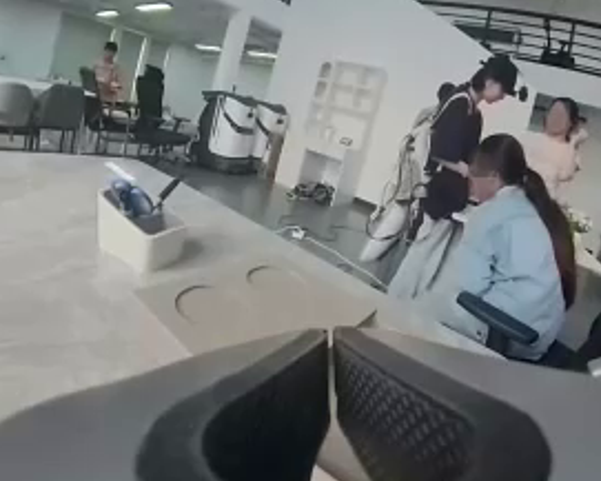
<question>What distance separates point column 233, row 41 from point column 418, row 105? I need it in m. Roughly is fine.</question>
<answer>Approximately 2.73 metres</answer>
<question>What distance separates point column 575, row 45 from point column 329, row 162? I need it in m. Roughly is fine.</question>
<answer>Approximately 4.22 metres</answer>
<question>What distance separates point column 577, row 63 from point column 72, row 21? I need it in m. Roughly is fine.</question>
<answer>Approximately 9.11 metres</answer>
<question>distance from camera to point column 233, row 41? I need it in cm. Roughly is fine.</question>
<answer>Approximately 410 centimetres</answer>
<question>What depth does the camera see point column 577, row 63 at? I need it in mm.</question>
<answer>Approximately 3612 millimetres</answer>
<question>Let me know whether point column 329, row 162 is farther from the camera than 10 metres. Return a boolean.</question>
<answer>False</answer>
